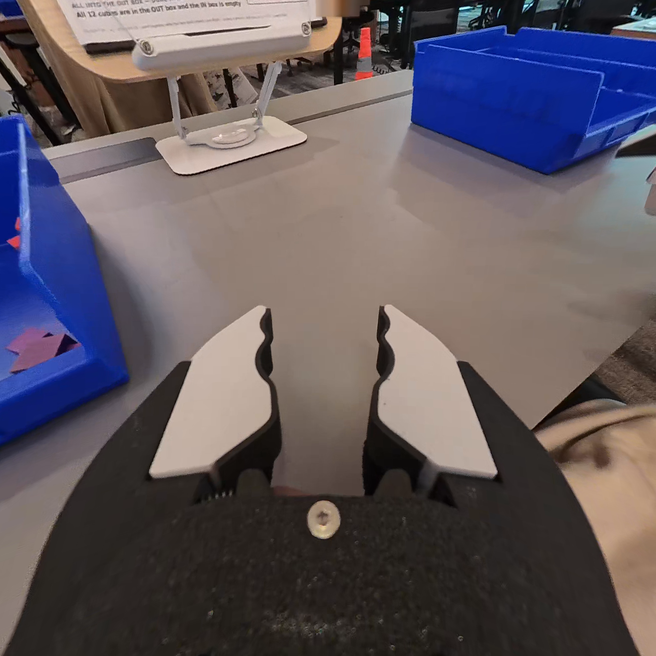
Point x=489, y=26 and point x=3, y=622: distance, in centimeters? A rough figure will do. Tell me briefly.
A straight line from point x=489, y=26 to point x=3, y=622 would be 469 centimeters long.
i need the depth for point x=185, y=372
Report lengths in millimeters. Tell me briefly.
The estimated depth of point x=185, y=372 from the camera is 86 millimeters.
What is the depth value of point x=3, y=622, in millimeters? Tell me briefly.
Looking through the camera, point x=3, y=622 is about 126 millimeters away.
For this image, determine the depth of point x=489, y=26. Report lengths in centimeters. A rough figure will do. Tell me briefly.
The range from the camera to point x=489, y=26 is 289 centimeters.
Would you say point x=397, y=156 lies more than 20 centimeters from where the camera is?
Yes
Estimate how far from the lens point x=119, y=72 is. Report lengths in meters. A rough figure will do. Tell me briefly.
Point x=119, y=72 appears at a camera distance of 0.29 meters.
